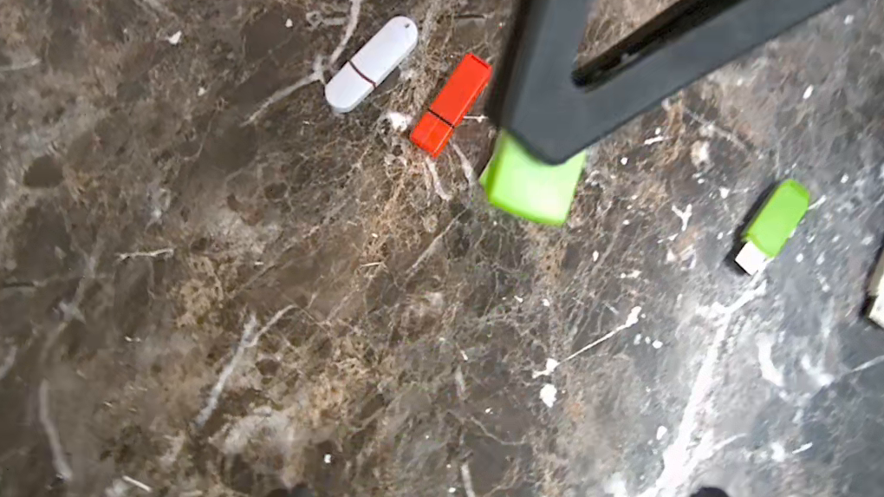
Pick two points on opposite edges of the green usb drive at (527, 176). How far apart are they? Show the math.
True size: about 1.9 cm
Edges: (488, 164), (574, 192)
Size in the image = sqrt((574 - 488)^2 + (192 - 164)^2) = 90 px
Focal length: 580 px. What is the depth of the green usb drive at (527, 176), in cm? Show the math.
Distance = focal length * true size / size in the image = 580 * 1.9 / 90 = 12.2 cm
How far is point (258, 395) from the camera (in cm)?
26.6
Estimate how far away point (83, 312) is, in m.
0.27
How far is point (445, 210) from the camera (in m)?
0.30
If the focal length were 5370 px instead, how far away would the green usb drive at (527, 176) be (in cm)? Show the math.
Distance = focal length * true size / size in the image = 5370 * 1.9 / 90 = 113.4 cm
